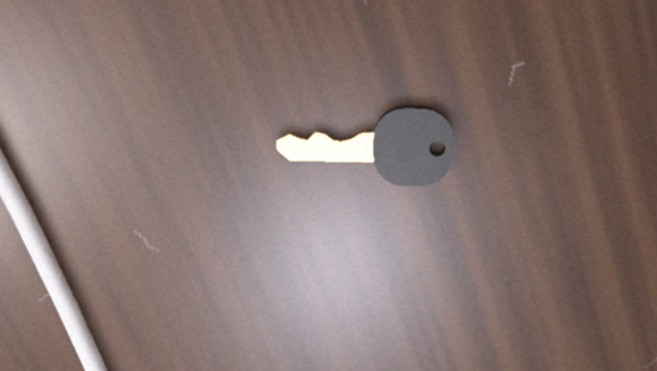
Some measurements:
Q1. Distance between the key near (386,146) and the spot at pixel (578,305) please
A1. roughly 7.0 cm

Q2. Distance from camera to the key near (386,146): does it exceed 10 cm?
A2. yes

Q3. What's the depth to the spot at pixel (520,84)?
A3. roughly 18.7 cm

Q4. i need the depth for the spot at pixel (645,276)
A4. roughly 20.2 cm

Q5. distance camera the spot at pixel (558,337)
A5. roughly 20.9 cm

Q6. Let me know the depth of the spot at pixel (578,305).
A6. roughly 20.6 cm

